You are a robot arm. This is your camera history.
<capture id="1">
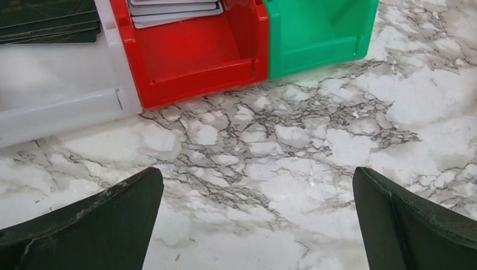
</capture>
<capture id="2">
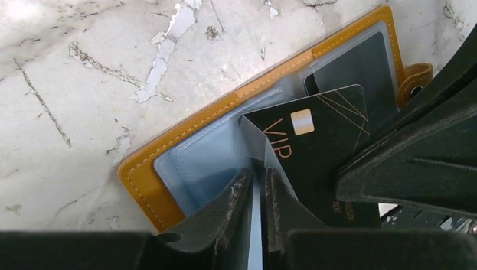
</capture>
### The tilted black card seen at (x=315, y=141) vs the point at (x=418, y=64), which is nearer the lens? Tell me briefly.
That's the tilted black card seen at (x=315, y=141).

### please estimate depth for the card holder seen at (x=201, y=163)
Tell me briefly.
That's 5.6 inches.

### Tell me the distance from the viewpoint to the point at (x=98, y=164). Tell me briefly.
Its depth is about 5.1 inches.

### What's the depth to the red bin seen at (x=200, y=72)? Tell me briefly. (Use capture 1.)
It's about 11.8 inches away.

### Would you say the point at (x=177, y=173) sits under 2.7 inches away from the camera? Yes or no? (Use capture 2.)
No.

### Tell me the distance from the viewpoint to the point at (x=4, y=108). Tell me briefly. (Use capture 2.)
Close to 4.4 inches.

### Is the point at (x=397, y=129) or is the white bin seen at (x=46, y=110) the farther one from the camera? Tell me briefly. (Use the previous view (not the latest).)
The point at (x=397, y=129) is the more distant one.

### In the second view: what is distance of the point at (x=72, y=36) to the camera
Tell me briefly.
Roughly 4.5 inches from the viewpoint.

